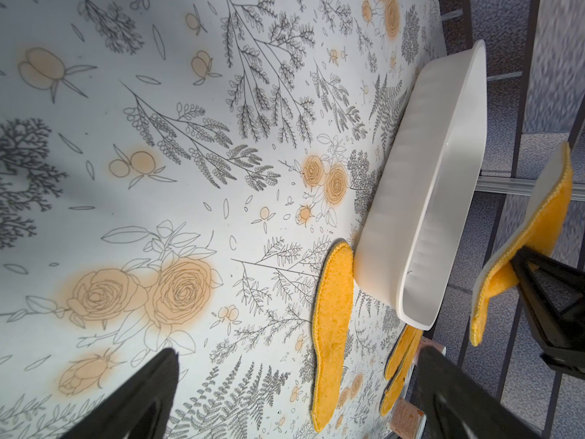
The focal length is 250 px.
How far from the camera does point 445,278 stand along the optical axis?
42.8 centimetres

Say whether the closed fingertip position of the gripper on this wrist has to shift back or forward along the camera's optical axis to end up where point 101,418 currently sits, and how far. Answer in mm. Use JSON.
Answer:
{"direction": "back", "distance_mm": 30}

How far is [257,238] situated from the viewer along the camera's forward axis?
7.71 inches

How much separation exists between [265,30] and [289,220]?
132mm

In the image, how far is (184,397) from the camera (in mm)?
174

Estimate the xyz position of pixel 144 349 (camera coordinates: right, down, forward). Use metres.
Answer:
(-0.088, 0.073, 0.147)

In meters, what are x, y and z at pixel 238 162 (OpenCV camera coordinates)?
(-0.038, -0.037, 0.170)

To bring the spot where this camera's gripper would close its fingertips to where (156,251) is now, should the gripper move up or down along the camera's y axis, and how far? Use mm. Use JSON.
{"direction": "up", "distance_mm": 33}

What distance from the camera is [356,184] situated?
0.956 ft

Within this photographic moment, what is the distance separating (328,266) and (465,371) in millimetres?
705

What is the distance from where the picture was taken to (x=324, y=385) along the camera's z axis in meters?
0.298

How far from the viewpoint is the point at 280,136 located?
19.3 cm

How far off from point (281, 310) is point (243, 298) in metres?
0.050

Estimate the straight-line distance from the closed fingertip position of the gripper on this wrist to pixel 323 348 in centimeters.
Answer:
20.5

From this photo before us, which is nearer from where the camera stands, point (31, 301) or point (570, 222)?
point (31, 301)

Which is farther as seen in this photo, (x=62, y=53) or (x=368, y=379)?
(x=368, y=379)

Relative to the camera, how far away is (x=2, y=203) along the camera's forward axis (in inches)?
3.85

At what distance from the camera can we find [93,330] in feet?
0.416

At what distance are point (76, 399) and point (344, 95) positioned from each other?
0.284 meters

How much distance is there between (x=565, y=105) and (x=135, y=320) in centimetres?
76.8

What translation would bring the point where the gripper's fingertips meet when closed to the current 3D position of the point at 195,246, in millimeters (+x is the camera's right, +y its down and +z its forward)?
(-63, -34, 64)

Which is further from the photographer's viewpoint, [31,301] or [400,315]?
[400,315]

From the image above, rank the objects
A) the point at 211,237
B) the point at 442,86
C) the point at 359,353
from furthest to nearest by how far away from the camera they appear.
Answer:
the point at 359,353 → the point at 442,86 → the point at 211,237

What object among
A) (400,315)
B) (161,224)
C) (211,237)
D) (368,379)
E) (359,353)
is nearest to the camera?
(161,224)

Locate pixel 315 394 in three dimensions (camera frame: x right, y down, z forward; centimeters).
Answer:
(2.7, 19.4, 29.2)

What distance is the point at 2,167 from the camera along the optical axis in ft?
0.316

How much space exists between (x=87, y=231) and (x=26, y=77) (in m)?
0.061
